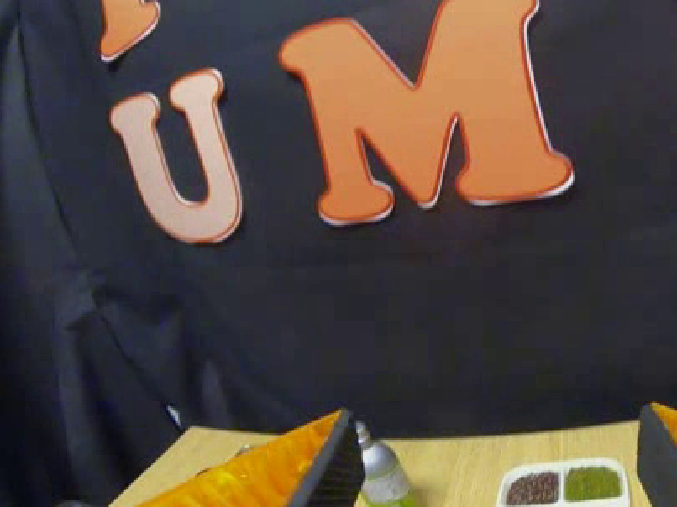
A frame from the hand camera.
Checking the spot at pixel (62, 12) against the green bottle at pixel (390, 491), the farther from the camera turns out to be the spot at pixel (62, 12).
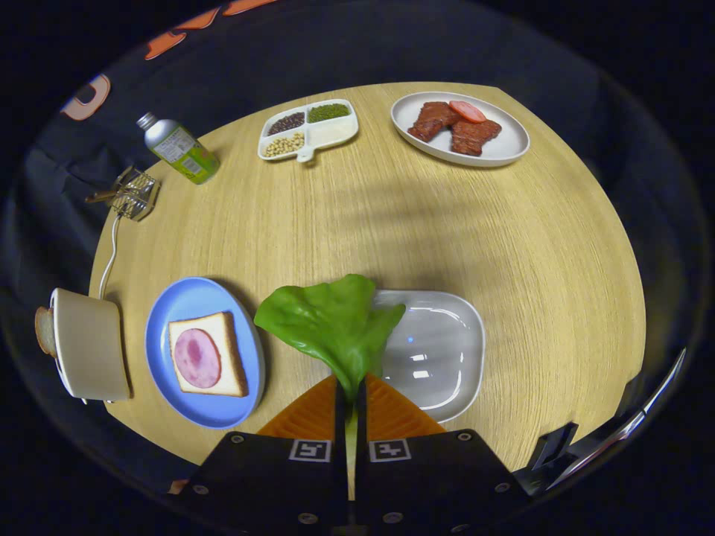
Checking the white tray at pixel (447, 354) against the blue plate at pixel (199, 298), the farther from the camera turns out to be the blue plate.
